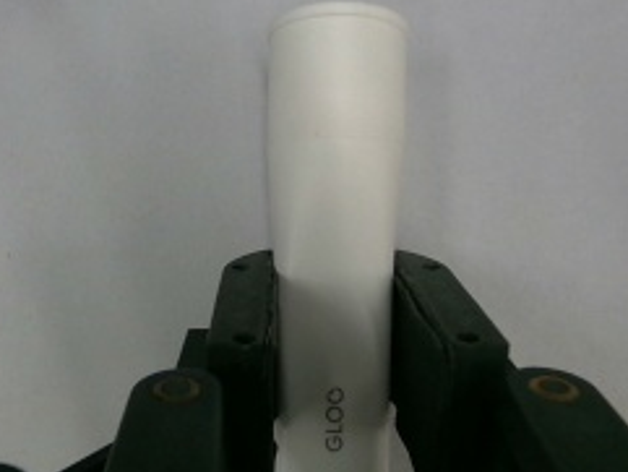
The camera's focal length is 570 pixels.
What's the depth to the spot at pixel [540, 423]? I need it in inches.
Around 2.5 inches

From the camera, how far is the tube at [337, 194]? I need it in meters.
Around 0.086 meters

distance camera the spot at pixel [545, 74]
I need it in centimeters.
Around 11.5 centimeters

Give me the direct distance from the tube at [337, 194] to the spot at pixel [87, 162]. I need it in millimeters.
Around 58 millimeters

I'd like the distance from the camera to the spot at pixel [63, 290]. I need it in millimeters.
Around 113 millimeters

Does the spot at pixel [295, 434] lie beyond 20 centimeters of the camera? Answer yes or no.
No

